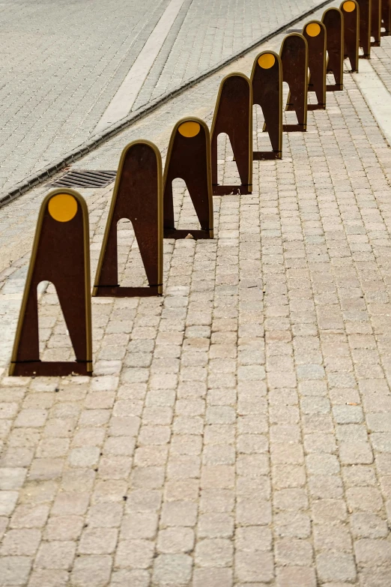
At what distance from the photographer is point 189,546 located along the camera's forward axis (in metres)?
7.40

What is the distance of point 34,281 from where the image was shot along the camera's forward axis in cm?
1002

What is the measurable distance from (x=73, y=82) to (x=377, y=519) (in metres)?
19.2

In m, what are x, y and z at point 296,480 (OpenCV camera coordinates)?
(0.47, 0.87, 8.23)

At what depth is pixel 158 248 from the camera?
40.0ft

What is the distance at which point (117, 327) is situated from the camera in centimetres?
1146

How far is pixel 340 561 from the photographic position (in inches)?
283

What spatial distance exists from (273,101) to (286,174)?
96cm

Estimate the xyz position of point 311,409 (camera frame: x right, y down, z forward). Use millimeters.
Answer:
(624, 622, 9413)

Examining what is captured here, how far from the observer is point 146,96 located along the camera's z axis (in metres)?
24.5

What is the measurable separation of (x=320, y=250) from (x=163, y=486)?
19.5 ft

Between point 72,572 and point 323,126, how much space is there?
575 inches

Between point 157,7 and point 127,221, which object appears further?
point 157,7

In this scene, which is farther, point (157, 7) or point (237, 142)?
point (157, 7)

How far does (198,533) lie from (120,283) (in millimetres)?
5353

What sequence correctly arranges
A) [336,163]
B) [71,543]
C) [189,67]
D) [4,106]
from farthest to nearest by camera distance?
[189,67] > [4,106] > [336,163] > [71,543]

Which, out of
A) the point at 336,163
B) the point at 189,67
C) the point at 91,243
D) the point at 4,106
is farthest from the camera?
the point at 189,67

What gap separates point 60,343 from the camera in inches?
431

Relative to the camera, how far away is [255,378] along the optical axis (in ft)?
33.1

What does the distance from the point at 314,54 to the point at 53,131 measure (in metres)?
3.47

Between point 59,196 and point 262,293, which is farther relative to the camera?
point 262,293

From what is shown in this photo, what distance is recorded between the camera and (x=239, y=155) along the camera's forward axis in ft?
54.1

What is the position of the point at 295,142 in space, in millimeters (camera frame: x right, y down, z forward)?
(1142, -1719, 20050)
